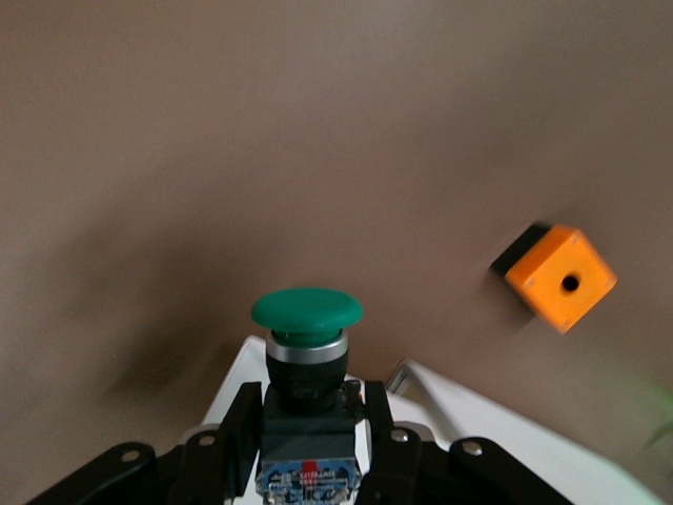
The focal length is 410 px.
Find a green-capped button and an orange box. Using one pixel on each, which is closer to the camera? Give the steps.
Green-capped button: pixel (306, 312), depth: about 13.3 cm
Orange box: pixel (559, 276), depth: about 39.1 cm
Depths: 13.3 < 39.1
Closer to the camera: green-capped button
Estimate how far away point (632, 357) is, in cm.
51.0
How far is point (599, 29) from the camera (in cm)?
40.2
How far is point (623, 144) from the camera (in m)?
0.436
